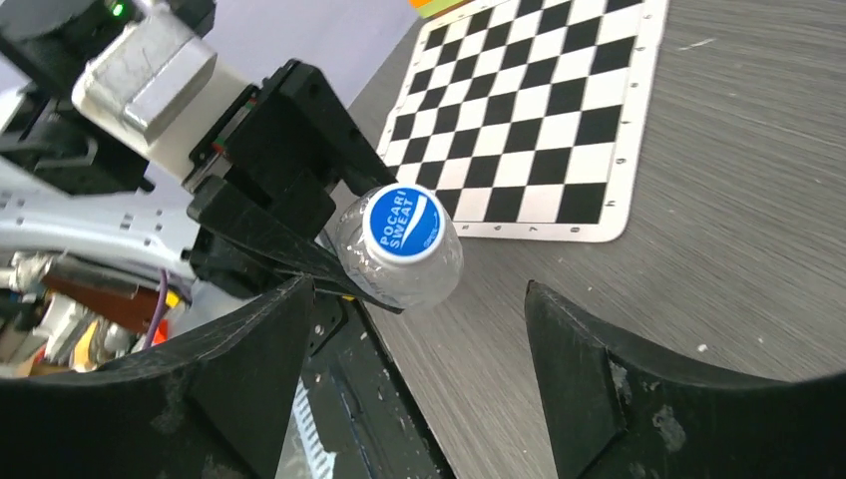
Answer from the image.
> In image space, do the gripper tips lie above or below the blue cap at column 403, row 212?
Below.
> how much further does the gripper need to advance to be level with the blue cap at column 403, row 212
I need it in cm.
Approximately 2.4 cm.
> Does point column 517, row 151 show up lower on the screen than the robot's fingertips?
No.
